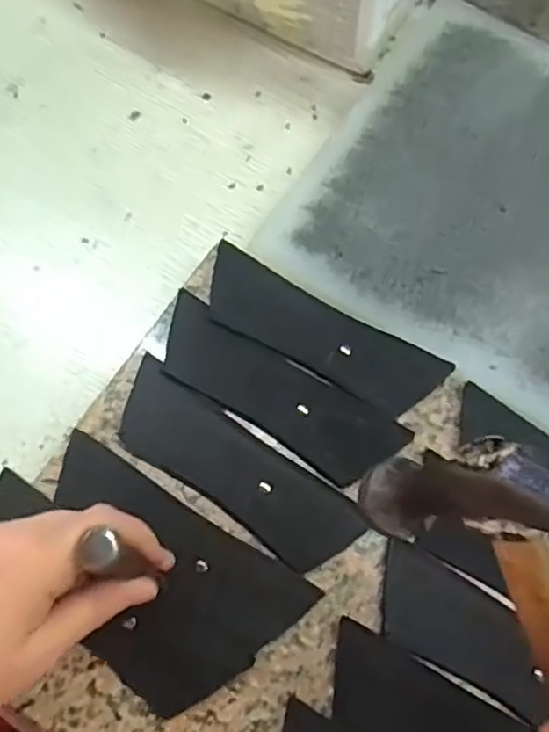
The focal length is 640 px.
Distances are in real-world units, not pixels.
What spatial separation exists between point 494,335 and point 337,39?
277 mm

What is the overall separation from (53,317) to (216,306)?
11.6 cm

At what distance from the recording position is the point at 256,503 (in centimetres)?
37.1

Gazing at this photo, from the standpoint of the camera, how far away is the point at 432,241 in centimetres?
44.8

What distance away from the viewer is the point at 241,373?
40.2 cm

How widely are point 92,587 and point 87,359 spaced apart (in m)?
0.182

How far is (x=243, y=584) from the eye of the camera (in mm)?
350

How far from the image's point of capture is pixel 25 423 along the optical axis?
0.408 meters

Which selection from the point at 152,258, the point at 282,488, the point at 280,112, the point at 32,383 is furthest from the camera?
the point at 280,112

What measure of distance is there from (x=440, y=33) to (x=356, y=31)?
73 millimetres

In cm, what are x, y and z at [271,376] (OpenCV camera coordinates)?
(-0.2, 0.7, 40.2)

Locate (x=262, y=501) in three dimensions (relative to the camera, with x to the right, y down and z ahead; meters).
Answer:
(-0.007, 0.079, 0.371)

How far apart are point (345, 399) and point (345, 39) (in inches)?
12.05

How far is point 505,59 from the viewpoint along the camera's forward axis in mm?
521

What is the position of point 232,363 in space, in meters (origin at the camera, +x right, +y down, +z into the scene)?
(-0.026, -0.001, 0.403)

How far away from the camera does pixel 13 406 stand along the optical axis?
0.410 meters

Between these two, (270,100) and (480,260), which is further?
(270,100)

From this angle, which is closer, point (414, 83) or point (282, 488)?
point (282, 488)

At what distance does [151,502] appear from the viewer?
0.365 metres

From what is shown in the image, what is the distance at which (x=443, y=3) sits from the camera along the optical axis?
0.551 metres

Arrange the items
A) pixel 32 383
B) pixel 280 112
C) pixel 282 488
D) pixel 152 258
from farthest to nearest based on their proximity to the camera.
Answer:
pixel 280 112
pixel 152 258
pixel 32 383
pixel 282 488

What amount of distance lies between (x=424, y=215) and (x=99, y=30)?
31.6 centimetres

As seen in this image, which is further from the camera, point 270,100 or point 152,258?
point 270,100
